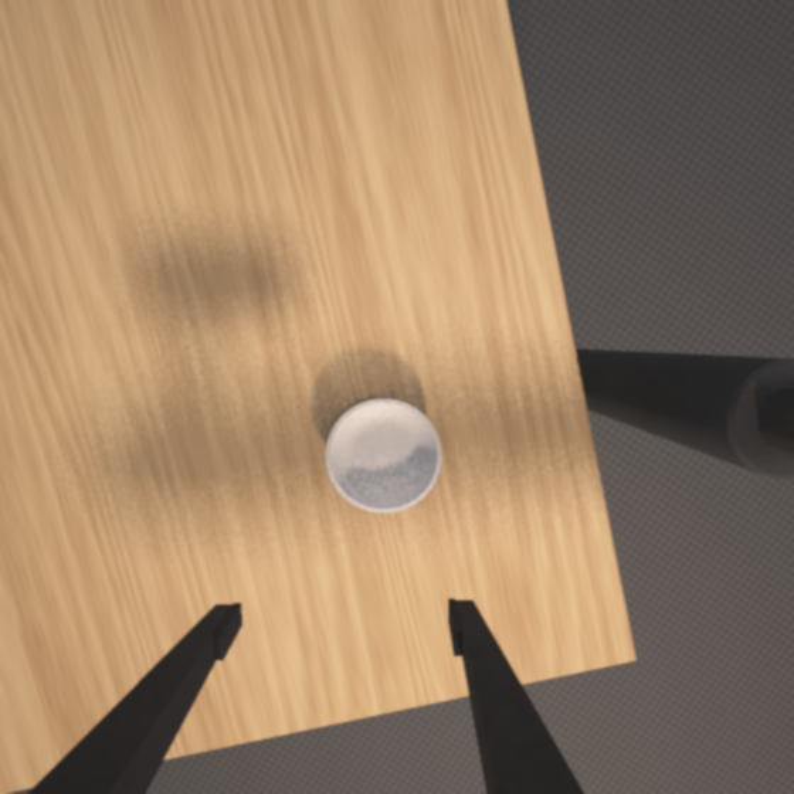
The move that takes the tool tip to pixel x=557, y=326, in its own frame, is 0.135 meters right, 0.086 meters up and 0.264 meters forward.
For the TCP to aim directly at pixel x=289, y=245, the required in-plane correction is 0.066 meters left and 0.146 meters up.
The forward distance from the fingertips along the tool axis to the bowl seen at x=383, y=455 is 0.258 meters.
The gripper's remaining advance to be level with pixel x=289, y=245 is 0.265 meters.
